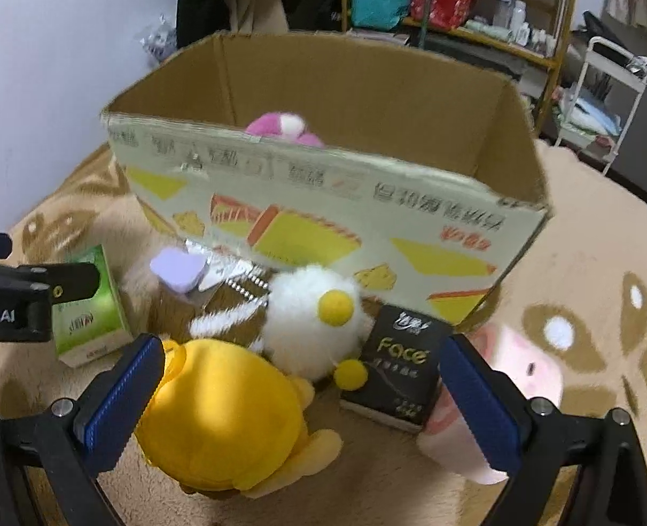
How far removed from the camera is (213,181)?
163 mm

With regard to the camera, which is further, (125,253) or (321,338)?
(125,253)

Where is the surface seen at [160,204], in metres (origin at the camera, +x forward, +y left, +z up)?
(0.204, 0.112, 0.039)

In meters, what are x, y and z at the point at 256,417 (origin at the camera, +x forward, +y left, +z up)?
(0.129, 0.028, -0.067)

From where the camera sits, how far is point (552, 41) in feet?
2.092

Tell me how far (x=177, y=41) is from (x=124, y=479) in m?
1.113

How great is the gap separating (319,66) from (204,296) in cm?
19.5

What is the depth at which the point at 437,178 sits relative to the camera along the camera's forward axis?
0.384 feet

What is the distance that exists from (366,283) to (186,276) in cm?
11.7

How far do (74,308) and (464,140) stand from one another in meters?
0.314

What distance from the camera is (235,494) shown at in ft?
0.413

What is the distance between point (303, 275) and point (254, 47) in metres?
0.198

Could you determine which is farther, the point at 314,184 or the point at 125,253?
the point at 125,253

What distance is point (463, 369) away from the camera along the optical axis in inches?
3.59

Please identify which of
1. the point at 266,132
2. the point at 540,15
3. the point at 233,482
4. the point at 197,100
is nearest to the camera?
the point at 233,482

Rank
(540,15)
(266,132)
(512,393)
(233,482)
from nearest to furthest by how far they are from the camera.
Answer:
(512,393) → (233,482) → (266,132) → (540,15)

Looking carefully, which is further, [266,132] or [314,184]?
[266,132]

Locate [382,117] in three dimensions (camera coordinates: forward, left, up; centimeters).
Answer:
(25.0, -5.0, 11.9)

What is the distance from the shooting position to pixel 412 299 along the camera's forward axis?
0.191 m

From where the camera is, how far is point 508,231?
12.5 cm

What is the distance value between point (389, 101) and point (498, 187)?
112 millimetres

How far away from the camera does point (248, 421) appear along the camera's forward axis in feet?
0.418

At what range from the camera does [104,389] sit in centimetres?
6.8
